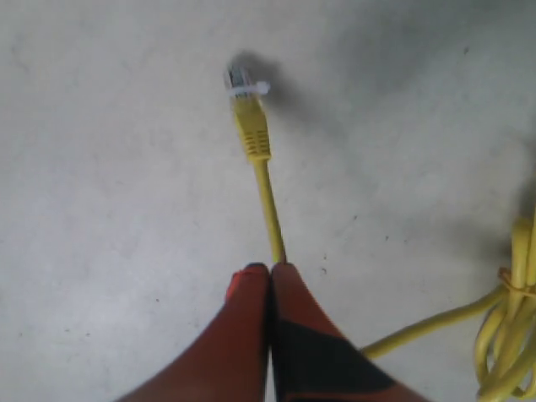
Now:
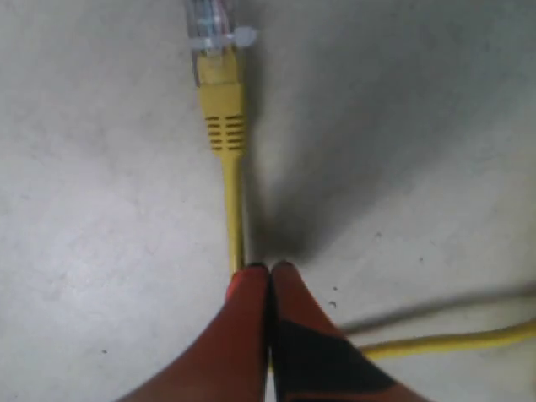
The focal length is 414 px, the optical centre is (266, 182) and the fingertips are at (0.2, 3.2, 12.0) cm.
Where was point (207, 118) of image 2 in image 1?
[244, 134]
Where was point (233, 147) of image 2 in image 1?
[264, 150]
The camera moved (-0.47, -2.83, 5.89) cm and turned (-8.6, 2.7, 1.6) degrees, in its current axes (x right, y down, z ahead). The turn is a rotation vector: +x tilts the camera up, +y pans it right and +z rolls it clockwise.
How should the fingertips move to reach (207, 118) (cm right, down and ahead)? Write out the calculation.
Same point in image 1: (244, 134)
Lens distortion: small
Without the rotation = (244, 134) rotated by (8.6, -2.7, -1.6) degrees = (221, 70)
Shift in y = 70 - 118 = -48 px
Pixels from centre = 70 - 182 = -112 px
Depth = (focal length * move down - pixels from centre * move ahead) / shift = (414 * (-2.83) - (-112) * 5.89) / (-48) = (-1171.62 - (-659.68)) / (-48) = -511.94 / (-48) = 10.7 cm
Right of the camera = (x - centre x) * depth / focal length = (207 - 266) * 10.7 / 414 = -1.5 cm
Down from the camera = (y - centre y) * depth / focal length = (118 - 182) * 10.7 / 414 = -1.7 cm
From the fingertips = (right, down, depth) - fingertips = (-1.5, -1.7, 10.7) - (0.2, 3.2, 12.0) = (-1.7, -4.9, -1.3) cm
Is that point where the fingertips would close? no
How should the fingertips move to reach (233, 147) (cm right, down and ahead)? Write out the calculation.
Same point in image 1: (264, 150)
Lens distortion: small
Without the rotation = (264, 150) rotated by (8.6, -2.7, -1.6) degrees = (242, 87)
Shift in y = 87 - 147 = -60 px
Pixels from centre = 87 - 182 = -95 px
Depth = (focal length * move down - pixels from centre * move ahead) / shift = (414 * (-2.83) - (-95) * 5.89) / (-60) = (-1171.62 - (-559.55)) / (-60) = -612.07 / (-60) = 10.2 cm
Right of the camera = (x - centre x) * depth / focal length = (233 - 266) * 10.2 / 414 = -0.8 cm
Down from the camera = (y - centre y) * depth / focal length = (147 - 182) * 10.2 / 414 = -0.9 cm
From the fingertips = (right, down, depth) - fingertips = (-0.8, -0.9, 10.2) - (0.2, 3.2, 12.0) = (-1.0, -4.1, -1.8) cm
Is that point where the fingertips would close? no
